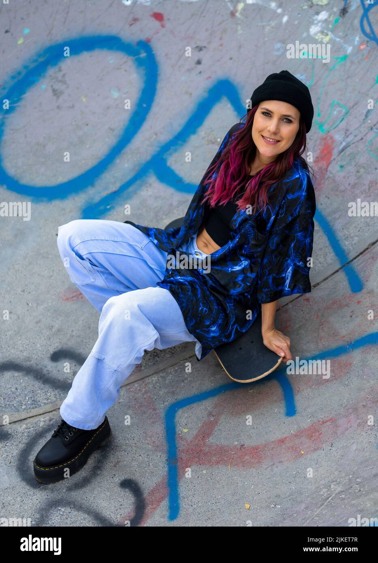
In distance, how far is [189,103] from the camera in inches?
161

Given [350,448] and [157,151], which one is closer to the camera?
[350,448]

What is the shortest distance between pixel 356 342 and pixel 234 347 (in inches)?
27.3

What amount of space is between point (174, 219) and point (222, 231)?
3.35 ft

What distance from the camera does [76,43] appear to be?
4398 mm

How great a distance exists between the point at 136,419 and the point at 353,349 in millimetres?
1260

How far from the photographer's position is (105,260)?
9.44 feet

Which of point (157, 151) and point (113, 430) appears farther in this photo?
point (157, 151)

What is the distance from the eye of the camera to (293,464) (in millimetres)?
2711

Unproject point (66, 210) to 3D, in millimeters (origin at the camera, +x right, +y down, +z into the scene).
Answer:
(-882, -513, 3943)

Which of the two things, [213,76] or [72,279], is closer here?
[72,279]

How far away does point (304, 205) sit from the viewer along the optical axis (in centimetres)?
256

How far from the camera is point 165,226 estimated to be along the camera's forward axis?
3826mm

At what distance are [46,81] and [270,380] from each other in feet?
9.73

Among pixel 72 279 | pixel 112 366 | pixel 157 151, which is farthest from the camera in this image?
pixel 157 151

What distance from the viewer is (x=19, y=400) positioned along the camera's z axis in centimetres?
324

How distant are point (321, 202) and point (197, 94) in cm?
131

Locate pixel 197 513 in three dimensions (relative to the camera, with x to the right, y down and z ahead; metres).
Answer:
(0.04, 1.13, 2.65)

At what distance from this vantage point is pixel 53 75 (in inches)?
171

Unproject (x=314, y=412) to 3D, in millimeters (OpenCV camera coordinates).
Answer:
(653, 682, 2854)

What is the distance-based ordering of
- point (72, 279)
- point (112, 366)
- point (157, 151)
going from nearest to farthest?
point (112, 366) → point (72, 279) → point (157, 151)

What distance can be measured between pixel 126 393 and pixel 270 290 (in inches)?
43.9

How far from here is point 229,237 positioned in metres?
2.84
